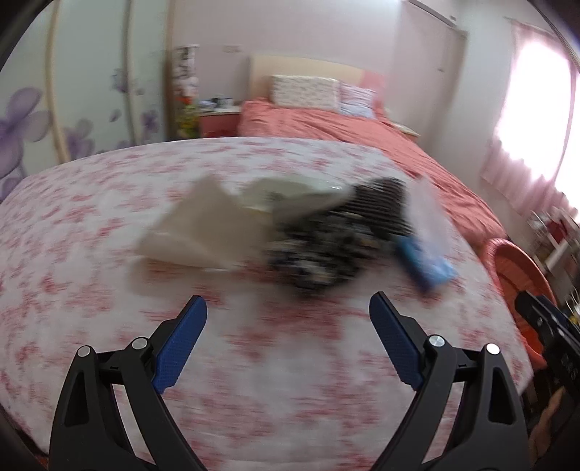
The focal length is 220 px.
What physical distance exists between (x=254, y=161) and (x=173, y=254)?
9.74 inches

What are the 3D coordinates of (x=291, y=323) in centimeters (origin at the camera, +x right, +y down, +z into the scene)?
(0.2, 6.8, 16.5)

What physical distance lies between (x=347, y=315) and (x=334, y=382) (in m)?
0.060

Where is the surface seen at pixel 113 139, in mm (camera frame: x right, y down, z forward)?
(-1176, -648, 1046)

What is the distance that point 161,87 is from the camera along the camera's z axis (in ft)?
5.168

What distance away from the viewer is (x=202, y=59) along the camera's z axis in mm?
1611

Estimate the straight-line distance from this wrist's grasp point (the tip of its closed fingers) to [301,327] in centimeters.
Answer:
5.0

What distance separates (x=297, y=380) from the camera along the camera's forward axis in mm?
132

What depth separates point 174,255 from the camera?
16.9 cm

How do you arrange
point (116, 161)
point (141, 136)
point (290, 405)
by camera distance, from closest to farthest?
point (290, 405)
point (116, 161)
point (141, 136)

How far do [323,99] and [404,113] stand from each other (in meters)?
1.240

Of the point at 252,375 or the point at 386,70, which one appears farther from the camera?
the point at 386,70

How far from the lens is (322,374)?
137mm

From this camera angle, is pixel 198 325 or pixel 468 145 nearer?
pixel 198 325

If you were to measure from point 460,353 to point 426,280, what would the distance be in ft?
0.469

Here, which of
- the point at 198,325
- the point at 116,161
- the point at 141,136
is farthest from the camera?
the point at 141,136

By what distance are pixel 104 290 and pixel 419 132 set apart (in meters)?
3.377

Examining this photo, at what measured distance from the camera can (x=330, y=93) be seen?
1.864m

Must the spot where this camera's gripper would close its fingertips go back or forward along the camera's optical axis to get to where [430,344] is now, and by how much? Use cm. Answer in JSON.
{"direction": "back", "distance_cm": 6.7}

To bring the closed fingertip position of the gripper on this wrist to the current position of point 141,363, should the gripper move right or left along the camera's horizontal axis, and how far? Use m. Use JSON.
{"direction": "left", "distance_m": 0.049}

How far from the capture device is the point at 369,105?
2000mm

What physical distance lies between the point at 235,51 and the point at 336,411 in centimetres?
254.2

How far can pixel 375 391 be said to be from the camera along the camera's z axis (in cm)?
12.7

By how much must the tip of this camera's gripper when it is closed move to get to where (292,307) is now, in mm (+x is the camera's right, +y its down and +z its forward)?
(3, 23, 46)

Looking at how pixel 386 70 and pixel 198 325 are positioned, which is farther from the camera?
pixel 386 70

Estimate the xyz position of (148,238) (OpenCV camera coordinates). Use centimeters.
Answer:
(-12.1, 0.2, 16.6)

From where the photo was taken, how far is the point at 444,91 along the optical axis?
6.655 feet
